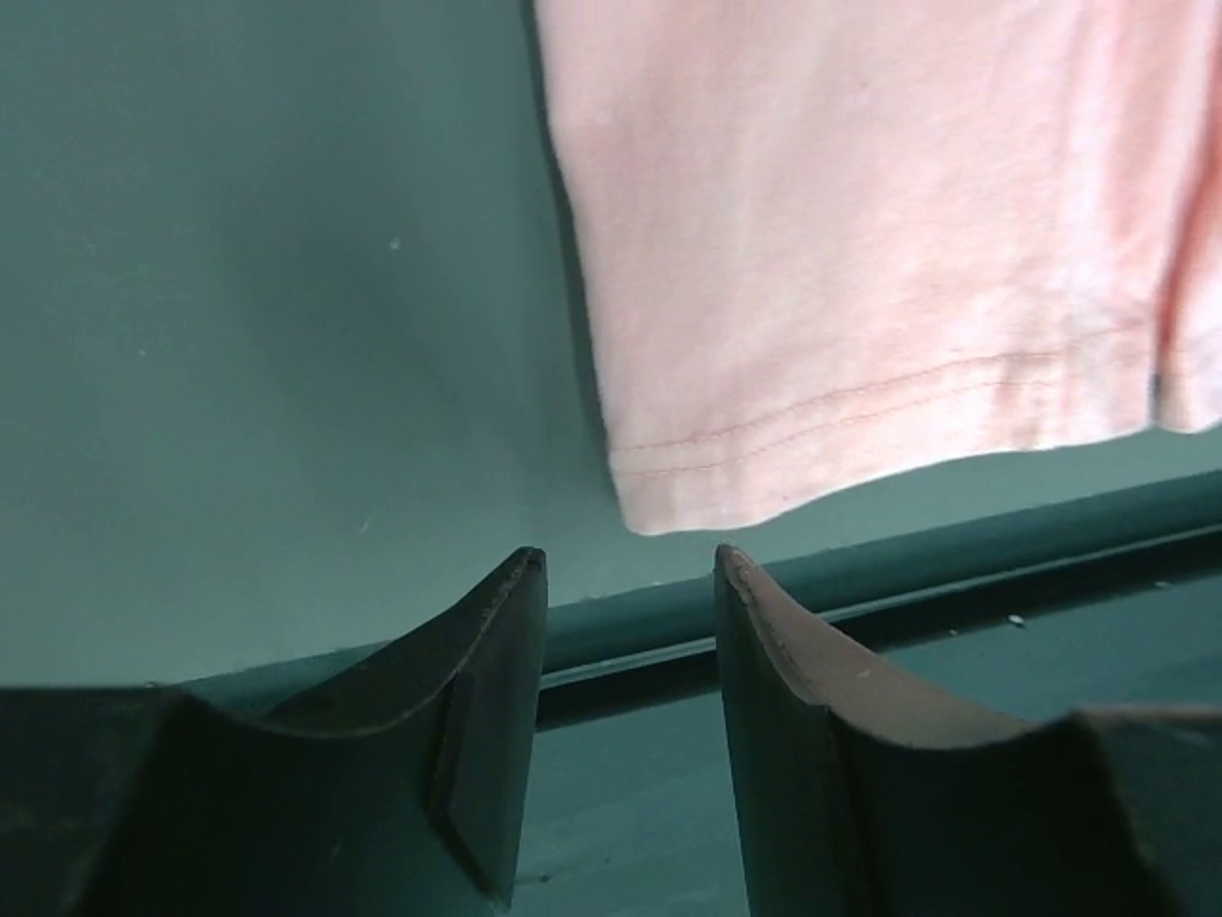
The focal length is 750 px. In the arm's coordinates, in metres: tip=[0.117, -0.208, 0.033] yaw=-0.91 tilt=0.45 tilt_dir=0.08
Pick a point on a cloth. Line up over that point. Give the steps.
Cloth: pixel (892, 237)
Going straight down, the gripper lands at: (598, 493)
Offset right in the picture: about 0.061 m
Offset up in the picture: about 0.055 m
Picture right, in the arm's axes = (cos(yaw), sin(yaw)) = (cos(-0.91), sin(-0.91)) = (0.614, -0.790)
Picture up, in the arm's axes = (-sin(yaw), cos(yaw)) = (0.790, 0.614)
Move = offset right * picture right + offset up * picture up = 0.061 * (0.614, -0.790) + 0.055 * (0.790, 0.614) = (0.081, -0.014) m
Goal = tip + move = (0.117, -0.208) + (0.081, -0.014) = (0.198, -0.222) m
Length of the move = sqrt(0.081^2 + (-0.014)^2) = 0.082 m
Lined up before the move (within 0.02 m)? 0.082 >= 0.02, so no
